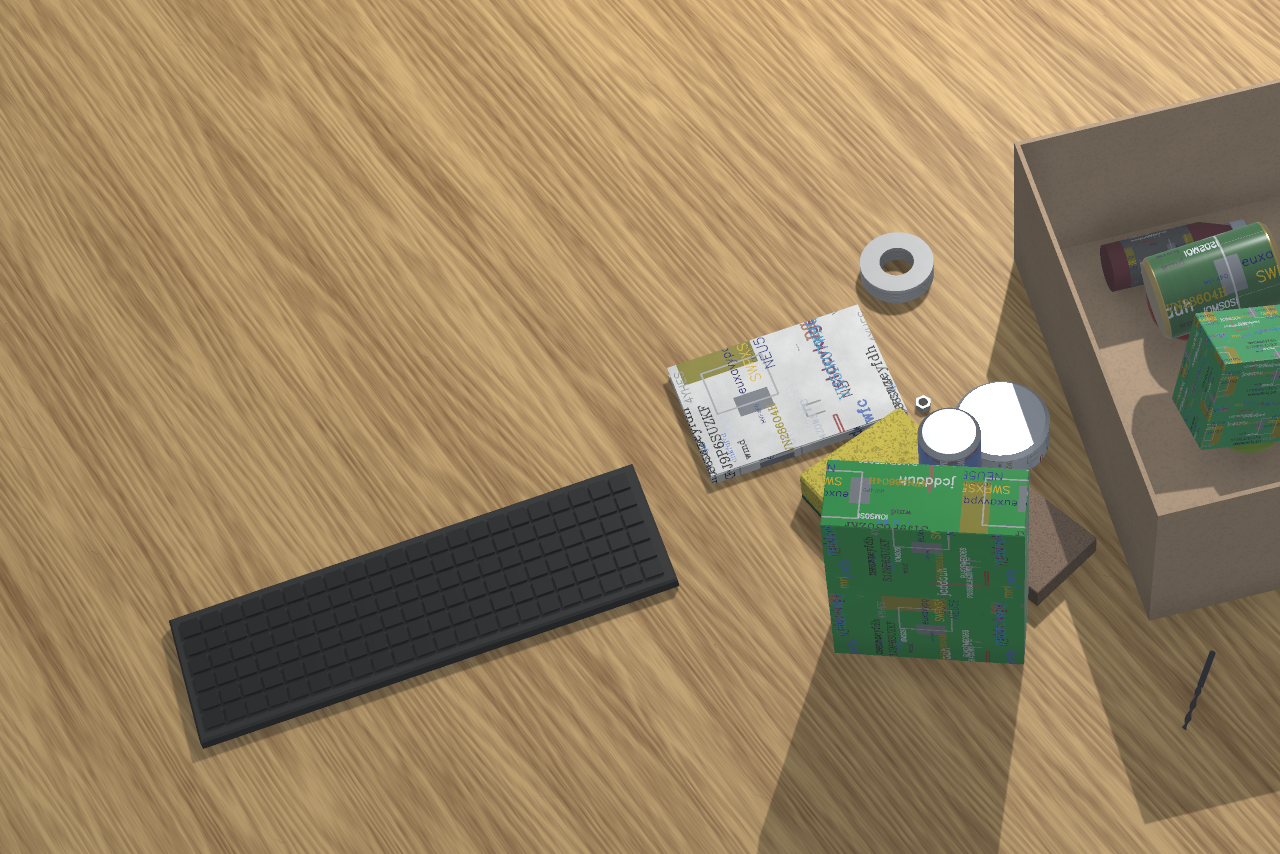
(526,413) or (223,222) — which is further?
(223,222)

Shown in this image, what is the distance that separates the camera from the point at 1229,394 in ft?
7.167

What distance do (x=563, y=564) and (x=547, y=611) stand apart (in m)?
0.048

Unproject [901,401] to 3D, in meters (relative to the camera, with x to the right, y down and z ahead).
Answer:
(0.235, -0.023, 2.394)

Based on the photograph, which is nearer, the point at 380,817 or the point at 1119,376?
the point at 380,817

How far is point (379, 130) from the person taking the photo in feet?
8.726

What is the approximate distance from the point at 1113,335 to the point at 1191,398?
0.201 meters

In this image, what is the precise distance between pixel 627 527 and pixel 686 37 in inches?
23.01

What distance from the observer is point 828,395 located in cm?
240.7

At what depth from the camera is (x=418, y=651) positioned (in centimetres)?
230.4

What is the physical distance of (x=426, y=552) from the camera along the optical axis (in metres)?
2.359

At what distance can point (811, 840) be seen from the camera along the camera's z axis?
7.161 feet

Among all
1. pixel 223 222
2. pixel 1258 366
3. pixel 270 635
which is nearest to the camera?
pixel 1258 366

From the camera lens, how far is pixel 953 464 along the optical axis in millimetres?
2220

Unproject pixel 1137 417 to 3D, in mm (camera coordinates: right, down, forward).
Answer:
(442, -8, 2367)

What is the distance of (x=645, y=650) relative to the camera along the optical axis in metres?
2.298

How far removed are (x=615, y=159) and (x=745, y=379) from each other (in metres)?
0.305

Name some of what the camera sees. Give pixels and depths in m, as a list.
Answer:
- book [785, 393]: 2.413 m
- can [1212, 277]: 2.272 m
